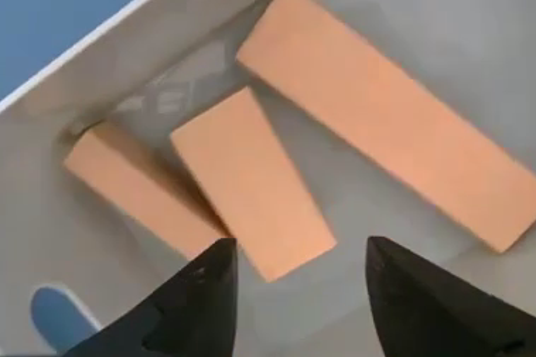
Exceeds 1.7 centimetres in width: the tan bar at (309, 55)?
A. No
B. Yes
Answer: B
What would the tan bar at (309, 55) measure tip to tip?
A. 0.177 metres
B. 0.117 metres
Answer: B
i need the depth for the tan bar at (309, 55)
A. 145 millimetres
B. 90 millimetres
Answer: A
